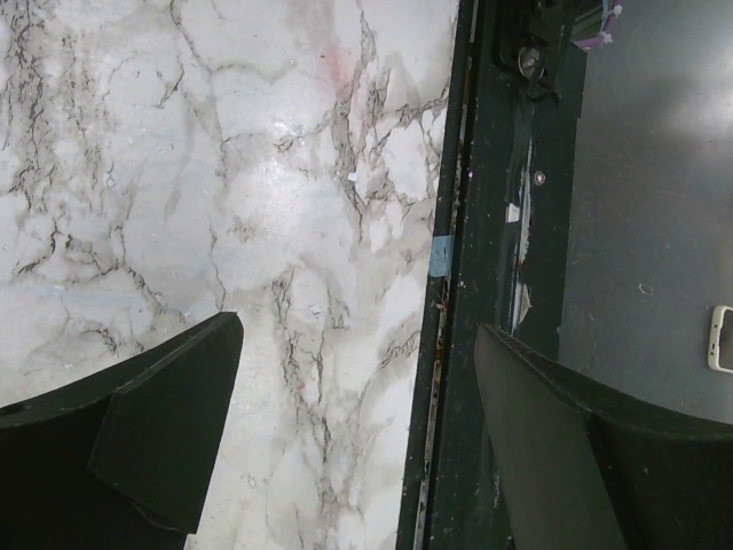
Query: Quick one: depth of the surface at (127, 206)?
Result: 9.5 inches
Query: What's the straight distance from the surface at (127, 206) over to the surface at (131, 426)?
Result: 7.6 inches
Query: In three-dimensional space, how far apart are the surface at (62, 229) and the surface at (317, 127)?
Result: 6.3 inches
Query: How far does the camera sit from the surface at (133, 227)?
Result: 9.5 inches
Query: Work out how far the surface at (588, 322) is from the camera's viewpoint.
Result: 16.9 inches
